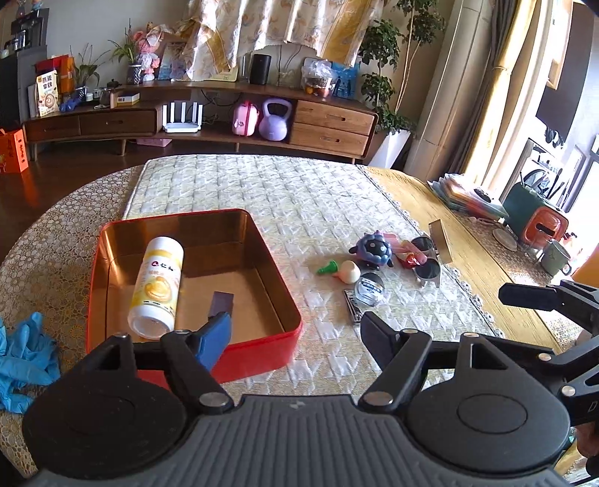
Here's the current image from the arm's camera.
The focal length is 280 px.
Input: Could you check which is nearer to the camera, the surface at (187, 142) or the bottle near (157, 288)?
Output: the bottle near (157, 288)
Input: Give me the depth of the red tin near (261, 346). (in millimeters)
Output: ~207 mm
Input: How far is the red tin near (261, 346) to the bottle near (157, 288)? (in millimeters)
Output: ~111 mm
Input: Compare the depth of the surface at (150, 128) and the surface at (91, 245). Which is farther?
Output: the surface at (150, 128)
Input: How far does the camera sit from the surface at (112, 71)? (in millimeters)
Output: ~1339 mm
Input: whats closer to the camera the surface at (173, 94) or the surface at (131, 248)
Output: the surface at (131, 248)
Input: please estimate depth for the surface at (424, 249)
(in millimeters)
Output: ~433 mm
